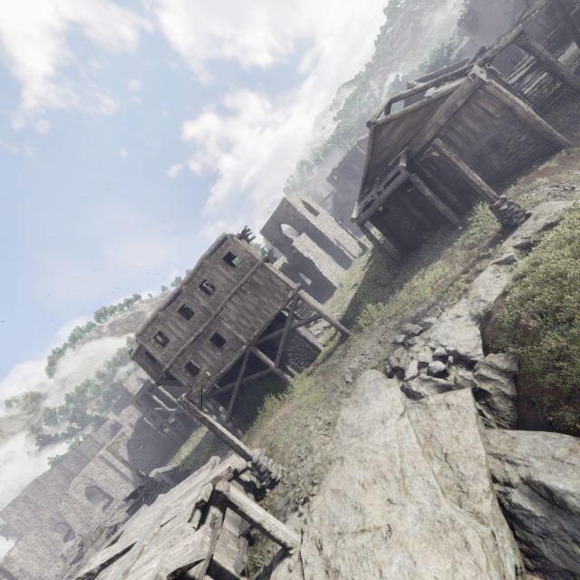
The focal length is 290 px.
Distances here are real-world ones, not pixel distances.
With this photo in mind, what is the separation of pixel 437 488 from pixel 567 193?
1298cm

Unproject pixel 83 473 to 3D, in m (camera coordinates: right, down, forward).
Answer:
(-27.68, 24.64, 38.94)

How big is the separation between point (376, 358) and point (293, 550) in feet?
25.9

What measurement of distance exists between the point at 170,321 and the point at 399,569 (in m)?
16.8

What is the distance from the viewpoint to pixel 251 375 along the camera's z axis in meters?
18.8

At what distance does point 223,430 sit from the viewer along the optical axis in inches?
431

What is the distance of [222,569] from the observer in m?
7.81

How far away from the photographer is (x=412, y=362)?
10.9 m

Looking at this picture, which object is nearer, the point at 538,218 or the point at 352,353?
the point at 538,218

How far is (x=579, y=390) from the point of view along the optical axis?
6.03 meters

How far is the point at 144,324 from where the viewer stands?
61.1 feet

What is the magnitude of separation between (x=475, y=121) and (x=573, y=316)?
13568 millimetres

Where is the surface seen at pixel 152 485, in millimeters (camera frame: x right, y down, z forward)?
(-10238, 14563, 21625)

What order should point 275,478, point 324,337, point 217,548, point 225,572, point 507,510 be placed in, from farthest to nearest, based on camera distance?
point 324,337
point 275,478
point 217,548
point 225,572
point 507,510

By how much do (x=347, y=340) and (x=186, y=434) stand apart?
36.1m

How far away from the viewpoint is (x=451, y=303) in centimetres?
1155

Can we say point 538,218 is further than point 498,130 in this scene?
No

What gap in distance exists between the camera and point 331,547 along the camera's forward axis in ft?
21.9

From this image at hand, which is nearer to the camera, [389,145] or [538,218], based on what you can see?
[538,218]

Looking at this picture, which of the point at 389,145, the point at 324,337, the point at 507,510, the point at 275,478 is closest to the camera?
the point at 507,510

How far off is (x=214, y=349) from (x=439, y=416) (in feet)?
45.0

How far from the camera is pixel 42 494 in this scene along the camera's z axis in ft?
164

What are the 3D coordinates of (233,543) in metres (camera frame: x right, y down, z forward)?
(-1.72, 7.71, 8.83)
